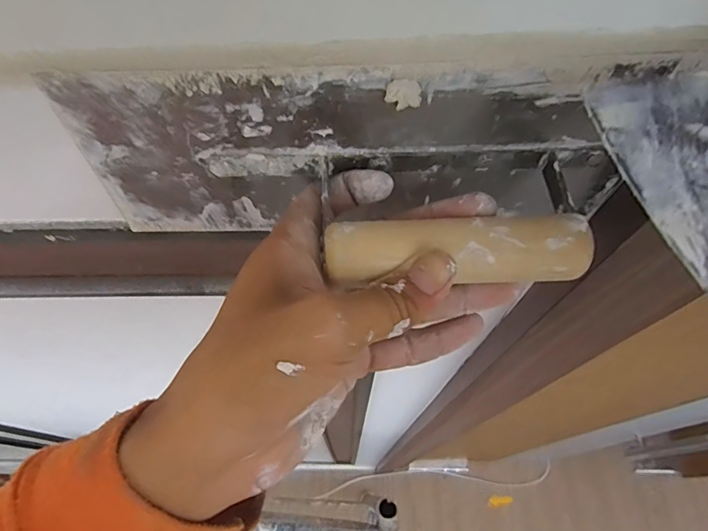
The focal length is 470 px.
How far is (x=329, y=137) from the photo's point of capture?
210mm

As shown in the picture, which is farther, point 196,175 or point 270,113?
point 196,175

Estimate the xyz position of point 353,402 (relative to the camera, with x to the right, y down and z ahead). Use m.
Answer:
(-0.006, 0.622, 2.124)

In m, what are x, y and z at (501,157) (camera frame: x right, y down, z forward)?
(0.069, -0.051, 0.224)

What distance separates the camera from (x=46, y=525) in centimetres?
15.9

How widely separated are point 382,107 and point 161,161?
0.354 feet

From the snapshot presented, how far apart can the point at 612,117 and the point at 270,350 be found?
5.06 inches

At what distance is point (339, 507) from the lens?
2.281 m

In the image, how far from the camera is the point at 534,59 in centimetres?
18.2

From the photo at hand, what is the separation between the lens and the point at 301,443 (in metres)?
0.183

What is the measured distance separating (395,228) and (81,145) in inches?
5.92

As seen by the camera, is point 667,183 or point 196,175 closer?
point 667,183

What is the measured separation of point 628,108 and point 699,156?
2.6 centimetres

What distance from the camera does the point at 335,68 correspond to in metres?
0.180

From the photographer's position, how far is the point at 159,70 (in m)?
0.177

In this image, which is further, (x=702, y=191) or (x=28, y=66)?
(x=28, y=66)

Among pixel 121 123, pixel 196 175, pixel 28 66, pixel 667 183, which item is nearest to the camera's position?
pixel 667 183

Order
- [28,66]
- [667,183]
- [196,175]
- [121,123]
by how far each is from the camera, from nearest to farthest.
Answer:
[667,183], [28,66], [121,123], [196,175]

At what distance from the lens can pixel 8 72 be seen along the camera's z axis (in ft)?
0.568

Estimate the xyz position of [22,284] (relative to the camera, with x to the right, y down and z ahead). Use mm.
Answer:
(-260, 15, 348)

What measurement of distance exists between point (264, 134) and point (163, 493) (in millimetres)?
148

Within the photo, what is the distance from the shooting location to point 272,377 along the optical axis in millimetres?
149

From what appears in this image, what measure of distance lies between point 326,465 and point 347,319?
2214mm
